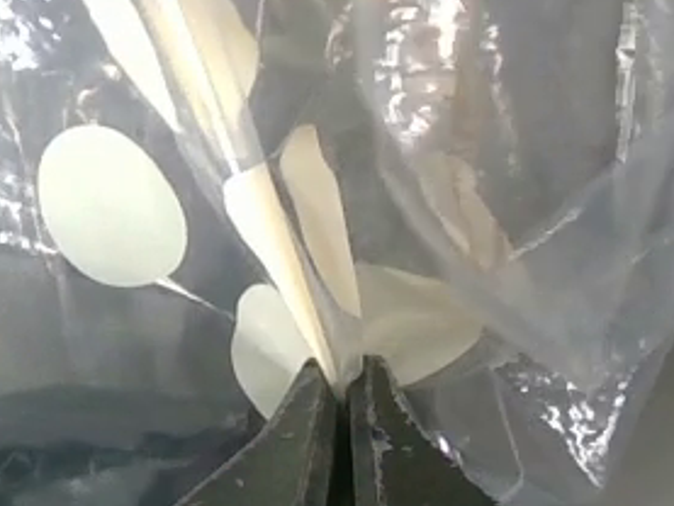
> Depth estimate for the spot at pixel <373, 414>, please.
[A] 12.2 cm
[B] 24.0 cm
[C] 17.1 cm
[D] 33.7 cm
[A] 12.2 cm
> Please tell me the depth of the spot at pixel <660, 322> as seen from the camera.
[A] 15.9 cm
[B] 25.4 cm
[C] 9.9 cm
[A] 15.9 cm
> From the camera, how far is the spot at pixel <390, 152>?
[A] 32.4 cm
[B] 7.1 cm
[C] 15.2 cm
[C] 15.2 cm
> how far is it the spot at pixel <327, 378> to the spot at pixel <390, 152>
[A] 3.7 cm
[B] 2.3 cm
[A] 3.7 cm
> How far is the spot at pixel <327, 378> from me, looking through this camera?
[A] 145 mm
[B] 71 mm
[A] 145 mm
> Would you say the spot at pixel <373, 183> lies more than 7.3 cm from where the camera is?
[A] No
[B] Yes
[B] Yes
